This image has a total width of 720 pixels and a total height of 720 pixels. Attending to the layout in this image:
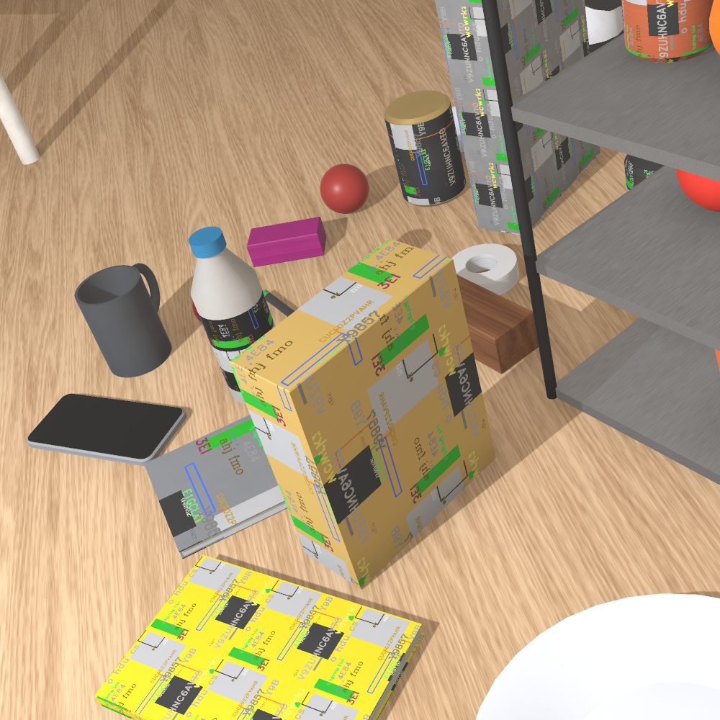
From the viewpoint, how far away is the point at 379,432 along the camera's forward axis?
2.410ft

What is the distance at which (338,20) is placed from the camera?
1707 mm

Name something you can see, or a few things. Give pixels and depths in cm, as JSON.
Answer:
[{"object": "box", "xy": [370, 407], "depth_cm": 71.9}, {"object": "ball", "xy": [344, 189], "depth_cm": 117.4}]

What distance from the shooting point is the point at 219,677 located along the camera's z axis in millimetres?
732

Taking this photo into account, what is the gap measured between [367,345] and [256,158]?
0.75 meters

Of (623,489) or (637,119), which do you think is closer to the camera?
(637,119)

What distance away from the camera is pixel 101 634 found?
80.4 centimetres

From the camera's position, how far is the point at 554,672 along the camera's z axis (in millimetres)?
669

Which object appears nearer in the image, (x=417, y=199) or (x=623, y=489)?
(x=623, y=489)

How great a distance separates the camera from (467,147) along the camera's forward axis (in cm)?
106.0

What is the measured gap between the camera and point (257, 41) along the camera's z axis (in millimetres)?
1721

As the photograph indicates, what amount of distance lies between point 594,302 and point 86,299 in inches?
19.64

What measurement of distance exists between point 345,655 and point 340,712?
0.04 meters

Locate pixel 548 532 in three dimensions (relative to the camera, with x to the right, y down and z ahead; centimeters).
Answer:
(14.0, 12.8, 77.9)

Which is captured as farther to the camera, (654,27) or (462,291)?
(462,291)

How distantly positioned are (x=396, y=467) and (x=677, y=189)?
1.056ft

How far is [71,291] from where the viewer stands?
122.5 centimetres

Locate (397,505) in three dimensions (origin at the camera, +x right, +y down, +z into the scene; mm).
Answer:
(28, 108, 776)
